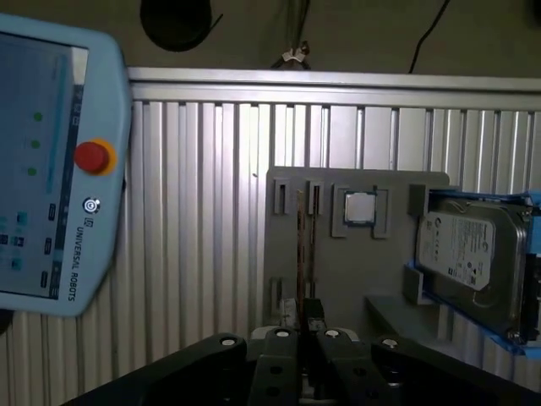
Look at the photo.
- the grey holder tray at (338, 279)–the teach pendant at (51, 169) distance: 32.7 centimetres
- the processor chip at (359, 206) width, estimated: 3.3 centimetres
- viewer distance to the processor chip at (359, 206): 36.1 centimetres
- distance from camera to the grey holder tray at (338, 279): 37.9 centimetres
